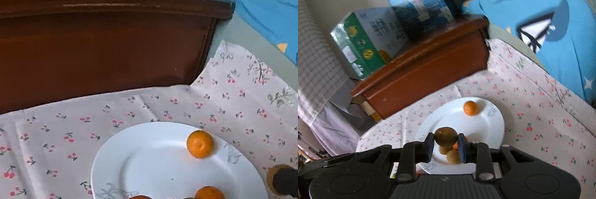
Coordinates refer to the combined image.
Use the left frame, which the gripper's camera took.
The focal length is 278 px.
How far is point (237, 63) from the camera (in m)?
0.430
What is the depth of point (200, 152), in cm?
33.6
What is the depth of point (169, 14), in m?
0.381
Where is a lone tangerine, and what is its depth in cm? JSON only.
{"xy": [200, 143], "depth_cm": 33.3}
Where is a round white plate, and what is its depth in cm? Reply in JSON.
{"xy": [149, 165], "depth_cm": 32.5}
